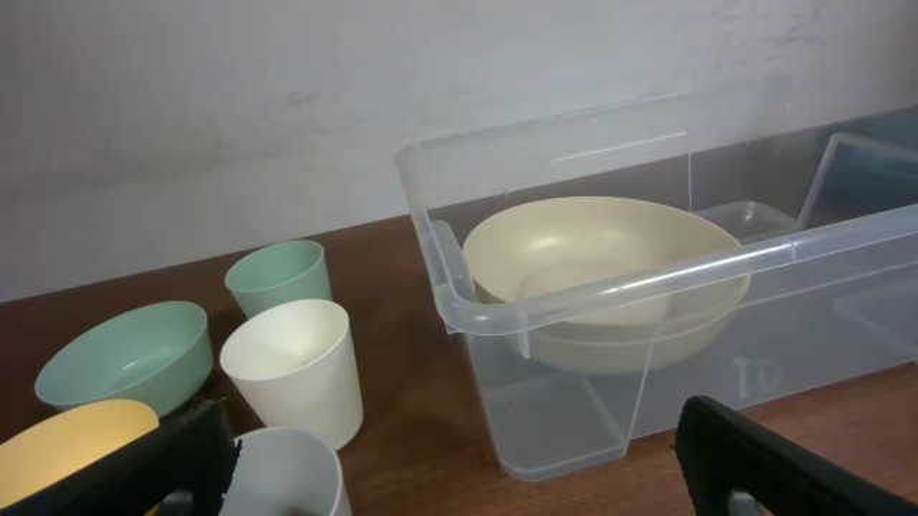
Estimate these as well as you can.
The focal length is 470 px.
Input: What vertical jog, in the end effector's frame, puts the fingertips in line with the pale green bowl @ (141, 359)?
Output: down 19.2 centimetres
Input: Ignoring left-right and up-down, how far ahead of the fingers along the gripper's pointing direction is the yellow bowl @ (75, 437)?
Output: roughly 14.8 centimetres
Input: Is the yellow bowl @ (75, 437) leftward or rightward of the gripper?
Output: left
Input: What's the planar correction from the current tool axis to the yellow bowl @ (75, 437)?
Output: left 25.2 centimetres; down 16.6 centimetres
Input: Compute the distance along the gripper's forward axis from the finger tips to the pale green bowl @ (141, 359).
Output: roughly 26.2 centimetres
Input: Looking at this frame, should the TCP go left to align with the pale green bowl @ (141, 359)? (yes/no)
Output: yes
